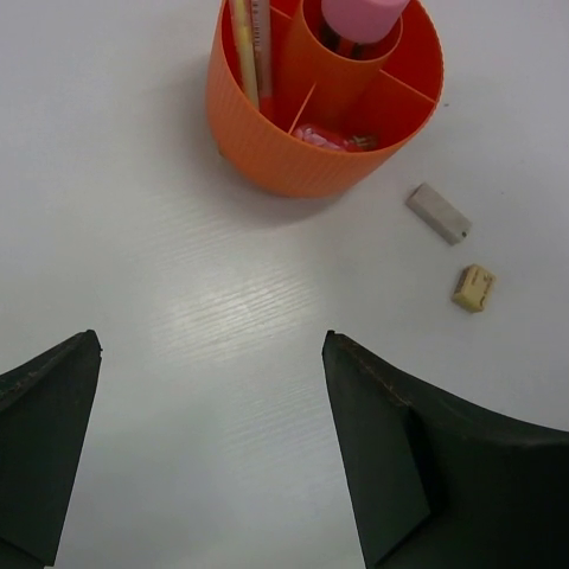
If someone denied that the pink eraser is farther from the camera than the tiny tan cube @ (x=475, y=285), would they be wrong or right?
right

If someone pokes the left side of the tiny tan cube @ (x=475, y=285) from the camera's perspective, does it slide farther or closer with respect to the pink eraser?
farther

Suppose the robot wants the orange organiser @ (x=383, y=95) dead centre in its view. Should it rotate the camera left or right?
right

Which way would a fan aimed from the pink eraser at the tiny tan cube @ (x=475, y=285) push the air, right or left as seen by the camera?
right

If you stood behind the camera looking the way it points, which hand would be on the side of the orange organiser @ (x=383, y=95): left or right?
right

